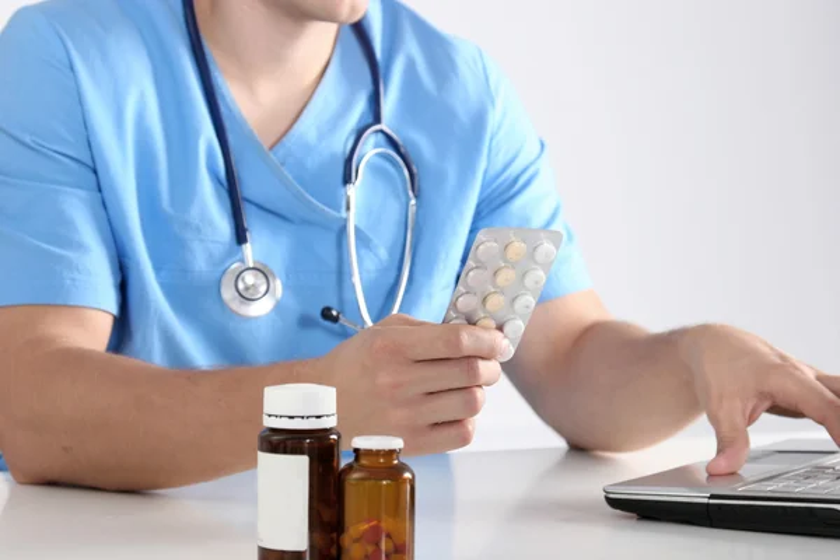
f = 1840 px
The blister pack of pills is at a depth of 1.1 metres.
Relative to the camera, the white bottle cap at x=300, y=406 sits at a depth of 1.0 metres.
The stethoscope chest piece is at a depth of 1.5 metres.
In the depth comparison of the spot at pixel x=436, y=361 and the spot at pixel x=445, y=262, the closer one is the spot at pixel x=436, y=361.
